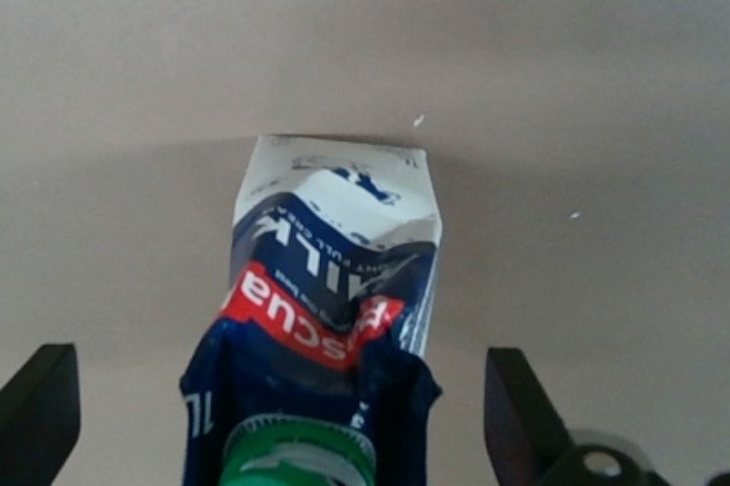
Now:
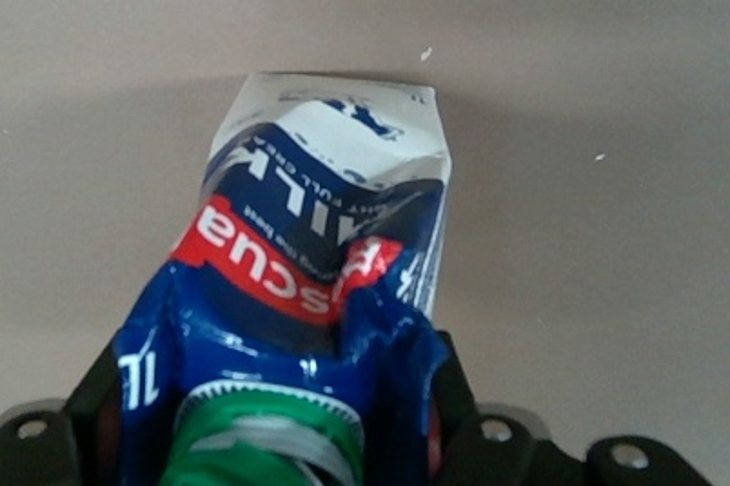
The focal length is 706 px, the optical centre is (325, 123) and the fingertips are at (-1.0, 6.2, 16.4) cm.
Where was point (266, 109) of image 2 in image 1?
[282, 178]
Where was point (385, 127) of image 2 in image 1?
[385, 193]
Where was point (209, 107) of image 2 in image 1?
[222, 165]
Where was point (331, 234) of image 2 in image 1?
[343, 291]
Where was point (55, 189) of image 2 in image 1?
[79, 236]
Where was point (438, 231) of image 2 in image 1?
[431, 284]
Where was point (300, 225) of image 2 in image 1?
[318, 284]
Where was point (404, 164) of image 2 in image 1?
[401, 226]
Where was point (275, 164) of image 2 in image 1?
[295, 230]
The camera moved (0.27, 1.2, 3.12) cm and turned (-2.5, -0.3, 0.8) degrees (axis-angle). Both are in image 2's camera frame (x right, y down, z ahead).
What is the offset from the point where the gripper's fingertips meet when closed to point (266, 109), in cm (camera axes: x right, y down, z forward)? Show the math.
Same point in image 1: (282, 178)
Lens distortion: small
Without the rotation = (282, 178) rotated by (2.5, 0.3, -0.8) degrees = (286, 148)
Shift in y = 148 − 109 = 39 px
Pixels from centre = 148 − 123 = 25 px
Depth = (focal length × move down − pixels from centre × move ahead) ÷ shift = (706 × 1.2 − 25 × 3.12) ÷ 39 = (847.2 − 78) ÷ 39 = 769.2 ÷ 39 = 19.7 cm
Right of the camera = (x − centre x) × depth ÷ focal length = (266 − 325) × 19.7 ÷ 706 = -1.6 cm
Down from the camera = (y − centre y) × depth ÷ focal length = (109 − 123) × 19.7 ÷ 706 = -0.4 cm
Offset = (right, down, depth) − fingertips = (-1.6, -0.4, 19.7) − (-1.0, 6.2, 16.4) = (-0.6, -6.6, 3.3) cm
Between the fingers? no
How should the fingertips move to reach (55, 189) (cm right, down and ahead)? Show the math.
Same point in image 1: (79, 236)
Lens distortion: small
Without the rotation = (79, 236) rotated by (2.5, 0.3, -0.8) degrees = (86, 208)
Shift in x = 86 − 55 = 31 px
Pixels from centre = 86 − 325 = -239 px
Depth = (focal length × move right − pixels from centre × move ahead) ÷ shift = (706 × 0.27 − (-239) × 3.12) ÷ 31 = (190.62 − (-745.68)) ÷ 31 = 936.3 ÷ 31 = 30.2 cm
Right of the camera = (x − centre x) × depth ÷ focal length = (55 − 325) × 30.2 ÷ 706 = -11.5 cm
Down from the camera = (y − centre y) × depth ÷ focal length = (189 − 123) × 30.2 ÷ 706 = 2.8 cm
Offset = (right, down, depth) − fingertips = (-11.5, 2.8, 30.2) − (-1.0, 6.2, 16.4) = (-10.5, -3.4, 13.8) cm
Between the fingers? no
